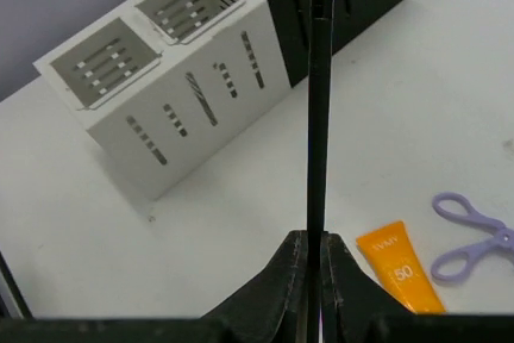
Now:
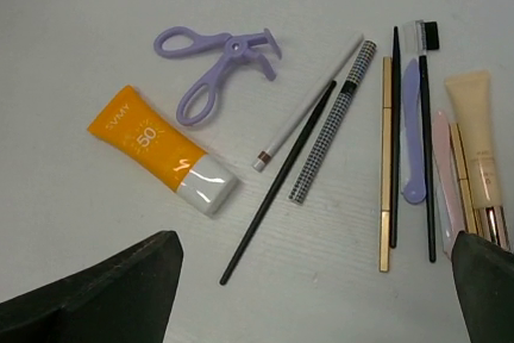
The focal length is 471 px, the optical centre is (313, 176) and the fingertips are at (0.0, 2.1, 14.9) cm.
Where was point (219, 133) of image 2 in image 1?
[458, 299]
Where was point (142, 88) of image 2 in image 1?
[410, 229]
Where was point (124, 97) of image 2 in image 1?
[395, 229]
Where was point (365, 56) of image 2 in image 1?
out of view
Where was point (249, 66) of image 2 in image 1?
[506, 255]
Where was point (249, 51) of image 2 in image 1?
out of view
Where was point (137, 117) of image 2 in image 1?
[401, 252]
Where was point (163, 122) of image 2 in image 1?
[419, 266]
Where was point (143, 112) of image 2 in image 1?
[406, 250]
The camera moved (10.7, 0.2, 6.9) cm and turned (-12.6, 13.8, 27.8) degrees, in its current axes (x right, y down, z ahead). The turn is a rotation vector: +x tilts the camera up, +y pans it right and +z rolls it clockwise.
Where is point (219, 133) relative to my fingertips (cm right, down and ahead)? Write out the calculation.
In image 1: (458, 299)
Lens distortion: small
With the camera's turn undone = (458, 299) rotated by (12.6, -13.8, -27.8) degrees = (356, 143)
Disparity in x = 356 − 219 = 137 px
Pixels from centre = 356 − 313 = 43 px
Depth = (focal length × move right − pixels from centre × move ahead) / disparity = (471 × 10.7 − 43 × 6.9) / 137 = (5039.7 − 296.7) / 137 = 4743 / 137 = 34.6 cm
Right of the camera = (x − centre x) × depth / focal length = (219 − 313) × 34.6 / 471 = -6.9 cm
Down from the camera = (y − centre y) × depth / focal length = (133 − 176) × 34.6 / 471 = -3.2 cm
From the fingertips = (right, down, depth) − fingertips = (-6.9, -3.2, 34.6) − (0.0, 2.1, 14.9) = (-6.9, -5.3, 19.7) cm
Between the fingers? no
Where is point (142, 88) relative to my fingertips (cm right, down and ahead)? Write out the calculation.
In image 1: (410, 229)
Lens distortion: small
With the camera's turn undone = (410, 229) rotated by (12.6, -13.8, -27.8) degrees = (288, 105)
Disparity in x = 288 − 142 = 146 px
Pixels from centre = 288 − 313 = -25 px
Depth = (focal length × move right − pixels from centre × move ahead) / disparity = (471 × 10.7 − (-25) × 6.9) / 146 = (5039.7 − (-172.5)) / 146 = 5212.2 / 146 = 35.7 cm
Right of the camera = (x − centre x) × depth / focal length = (142 − 313) × 35.7 / 471 = -13.0 cm
Down from the camera = (y − centre y) × depth / focal length = (88 − 176) × 35.7 / 471 = -6.7 cm
From the fingertips = (right, down, depth) − fingertips = (-13.0, -6.7, 35.7) − (0.0, 2.1, 14.9) = (-13.0, -8.8, 20.8) cm
Between the fingers? no
